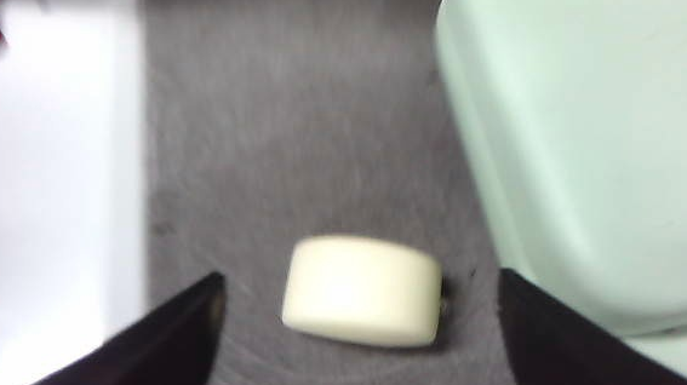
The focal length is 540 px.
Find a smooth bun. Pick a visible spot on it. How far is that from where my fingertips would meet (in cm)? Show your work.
Where the fingertips would meet: pixel (365, 289), depth ≈ 12.3 cm
Smooth bun: pixel (362, 292), depth ≈ 20.5 cm
Ahead = object depth - fingertip depth = 20.5 - 12.3 = 8.2 cm
Right of the fingertips ≈ 0.0 cm
Down from the fingertips ≈ 2.1 cm
Total distance = √(ahead² + right² + down²) = √(8.2² + 0.0² + 2.1²) = 8.5 cm
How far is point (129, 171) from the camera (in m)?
0.267
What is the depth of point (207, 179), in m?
0.265
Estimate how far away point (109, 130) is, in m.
0.277
